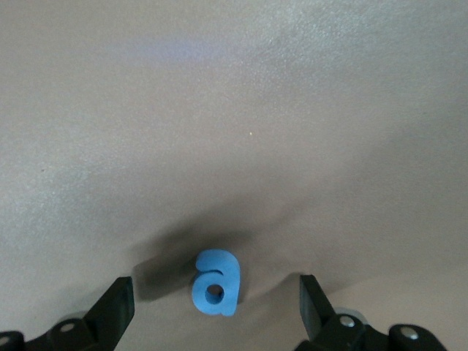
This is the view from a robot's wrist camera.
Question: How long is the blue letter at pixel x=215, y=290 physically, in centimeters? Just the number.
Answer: 3.4

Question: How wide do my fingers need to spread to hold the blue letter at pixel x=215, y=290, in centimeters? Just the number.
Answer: 2.2

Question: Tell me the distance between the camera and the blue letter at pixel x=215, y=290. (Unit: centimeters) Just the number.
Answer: 15.0

